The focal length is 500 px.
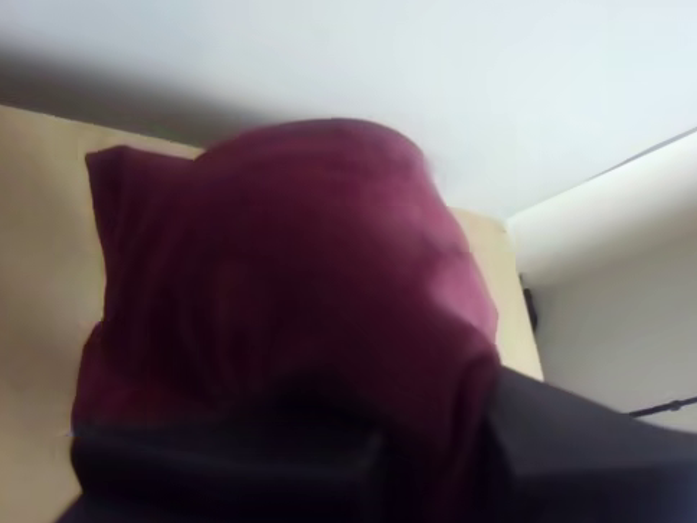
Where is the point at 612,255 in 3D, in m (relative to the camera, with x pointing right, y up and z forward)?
(0.929, 0.013, 1.582)

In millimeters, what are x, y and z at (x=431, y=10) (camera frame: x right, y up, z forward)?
(76, 250, 447)

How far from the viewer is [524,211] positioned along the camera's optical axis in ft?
3.474

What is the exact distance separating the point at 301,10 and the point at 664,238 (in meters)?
1.568

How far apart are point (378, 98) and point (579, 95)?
0.293 metres

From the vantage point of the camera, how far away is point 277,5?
0.415 meters

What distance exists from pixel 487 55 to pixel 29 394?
56.4 cm

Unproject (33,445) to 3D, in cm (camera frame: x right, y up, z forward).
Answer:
(-22.9, -13.0, 28.5)

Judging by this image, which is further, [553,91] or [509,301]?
[509,301]

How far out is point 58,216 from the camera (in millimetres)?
352

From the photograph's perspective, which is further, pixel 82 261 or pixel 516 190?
pixel 516 190

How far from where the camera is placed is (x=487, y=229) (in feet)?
2.441

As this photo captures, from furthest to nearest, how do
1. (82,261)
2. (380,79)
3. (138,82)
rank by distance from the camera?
(380,79) → (138,82) → (82,261)

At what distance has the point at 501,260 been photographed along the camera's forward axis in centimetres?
73.8

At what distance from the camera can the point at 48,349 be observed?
31.7 centimetres

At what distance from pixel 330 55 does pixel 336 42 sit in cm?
2.1

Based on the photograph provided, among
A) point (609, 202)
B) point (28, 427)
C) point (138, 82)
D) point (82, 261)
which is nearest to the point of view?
point (28, 427)

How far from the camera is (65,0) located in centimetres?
34.8

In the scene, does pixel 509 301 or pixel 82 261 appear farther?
pixel 509 301

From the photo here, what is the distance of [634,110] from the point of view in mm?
669

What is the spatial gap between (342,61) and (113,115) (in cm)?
27.6

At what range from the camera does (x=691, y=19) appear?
45.8cm

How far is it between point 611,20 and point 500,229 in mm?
383
